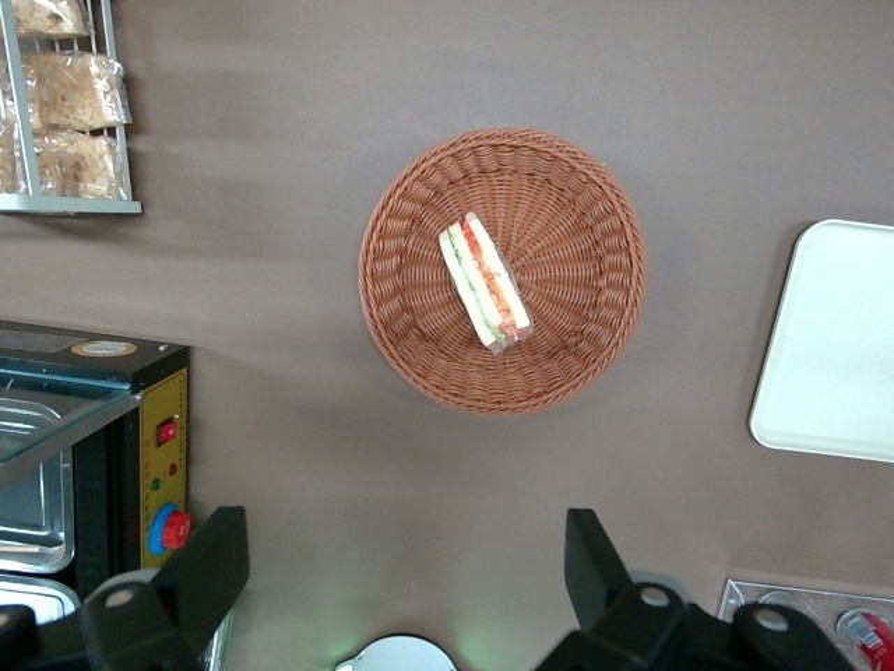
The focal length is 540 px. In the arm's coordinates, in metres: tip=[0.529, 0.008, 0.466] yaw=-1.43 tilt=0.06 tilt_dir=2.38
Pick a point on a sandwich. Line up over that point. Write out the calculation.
Sandwich: at (479, 271)
Spot straight below the gripper: (455, 308)
Error right in the image ≈ 0.027 m
Error up in the image ≈ 0.047 m
Image right, in the arm's axes = (cos(yaw), sin(yaw)) = (cos(-1.43), sin(-1.43)) = (0.140, -0.990)
Image up, in the arm's axes = (-sin(yaw), cos(yaw)) = (0.990, 0.140)
Move = error right × image right + error up × image up = 0.027 × (0.140, -0.990) + 0.047 × (0.990, 0.140) = (0.050, -0.020) m
Goal = tip + move = (0.529, 0.008) + (0.050, -0.020) = (0.579, -0.012) m
Distance to move = √(0.050² + (-0.020)²) = 0.054 m
Lined up before moving (within 0.02 m)? 0.054 ≥ 0.02, so no
